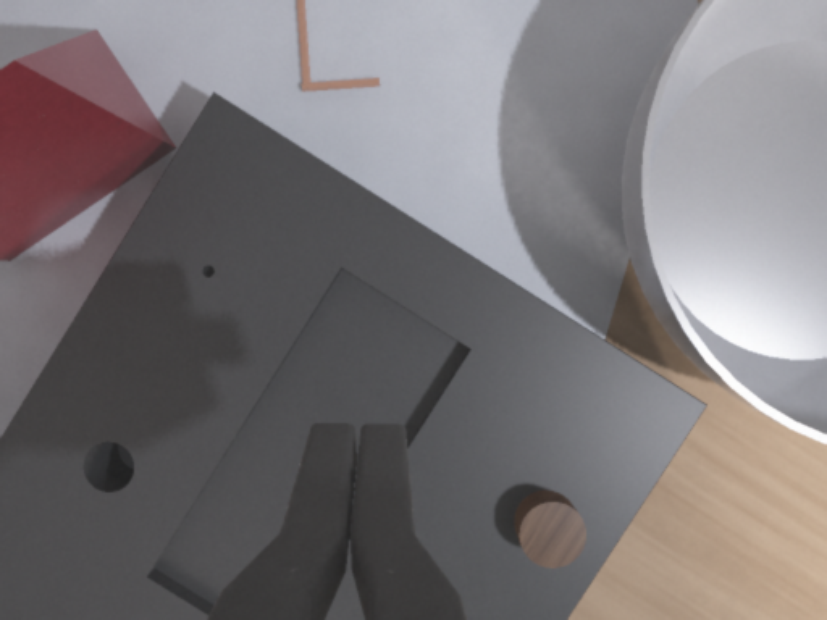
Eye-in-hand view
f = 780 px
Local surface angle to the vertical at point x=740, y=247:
90°
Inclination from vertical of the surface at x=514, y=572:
90°
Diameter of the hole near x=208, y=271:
0.4 centimeters
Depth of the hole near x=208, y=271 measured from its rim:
0.5 centimeters
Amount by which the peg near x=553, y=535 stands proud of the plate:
1.5 centimeters
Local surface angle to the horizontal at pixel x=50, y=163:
90°
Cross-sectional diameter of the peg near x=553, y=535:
2.2 centimeters
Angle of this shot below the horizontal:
88°
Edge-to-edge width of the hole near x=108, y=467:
1.8 centimeters
